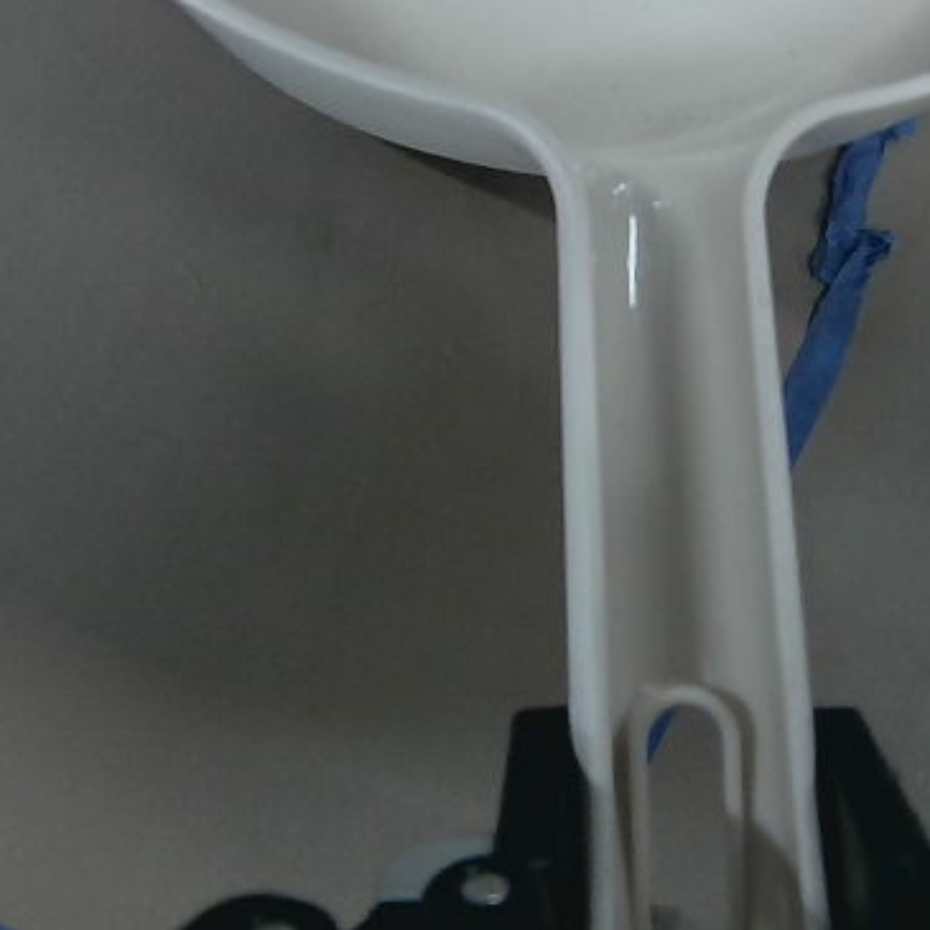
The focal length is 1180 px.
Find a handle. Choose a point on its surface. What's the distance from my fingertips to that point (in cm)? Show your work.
Where the fingertips would meet: pixel (687, 792), depth ≈ 16.0 cm
Handle: pixel (681, 556), depth ≈ 15.4 cm
Forward = object depth − fingertip depth = 15.4 − 16.0 = -0.6 cm
Right of the fingertips ≈ -0.1 cm
Down from the fingertips ≈ -3.3 cm
Straight-line distance = √(forward² + right² + down²) = √((-0.6)² + (-0.1)² + (-3.3)²) = 3.4 cm
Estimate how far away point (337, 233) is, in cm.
24.6
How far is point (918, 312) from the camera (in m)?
0.255
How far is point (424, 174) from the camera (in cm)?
24.8
